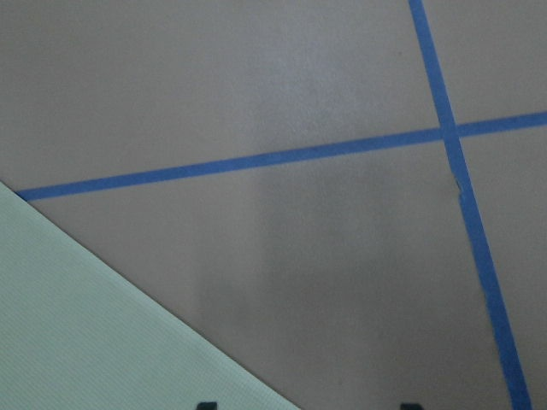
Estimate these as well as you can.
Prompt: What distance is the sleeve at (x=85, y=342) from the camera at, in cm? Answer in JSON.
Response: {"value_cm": 26.1}

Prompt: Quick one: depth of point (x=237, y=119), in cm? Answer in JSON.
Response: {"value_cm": 29.9}

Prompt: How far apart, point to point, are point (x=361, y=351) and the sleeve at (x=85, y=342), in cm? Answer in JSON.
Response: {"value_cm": 17.9}

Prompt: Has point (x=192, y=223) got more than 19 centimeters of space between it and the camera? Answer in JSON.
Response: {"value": true}

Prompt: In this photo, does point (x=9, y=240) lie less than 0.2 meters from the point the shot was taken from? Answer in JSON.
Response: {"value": false}

